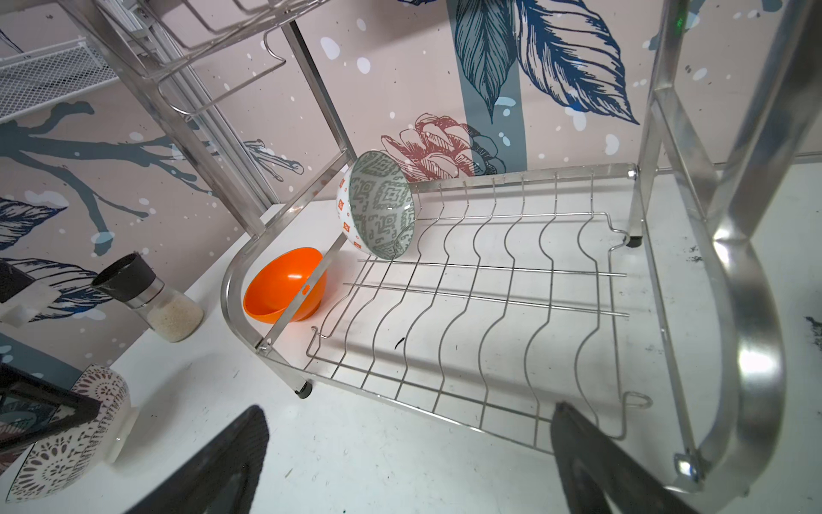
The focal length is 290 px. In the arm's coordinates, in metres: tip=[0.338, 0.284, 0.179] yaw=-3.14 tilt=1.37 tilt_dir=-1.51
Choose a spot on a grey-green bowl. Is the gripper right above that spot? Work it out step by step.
Grey-green bowl: pixel (378, 204)
Going straight down, the gripper lands: below the picture
Offset right in the picture ≈ -0.064 m
Offset up in the picture ≈ 0.295 m
Picture right, in the arm's axes = (cos(yaw), sin(yaw)) = (cos(-3.14), sin(-3.14)) = (-1.000, -0.002)
Picture up, in the arm's axes = (-sin(yaw), cos(yaw)) = (0.002, -1.000)
Move = offset right × picture right + offset up × picture up = -0.064 × (-1.000, -0.002) + 0.295 × (0.002, -1.000) = (0.065, -0.295) m
Goal = tip + move = (0.338, 0.284) + (0.065, -0.295) = (0.403, -0.011) m
Length of the move = √(0.065² + (-0.295)²) = 0.302 m
Lined up (within 0.02 m)? 0.302 ≥ 0.02, so no
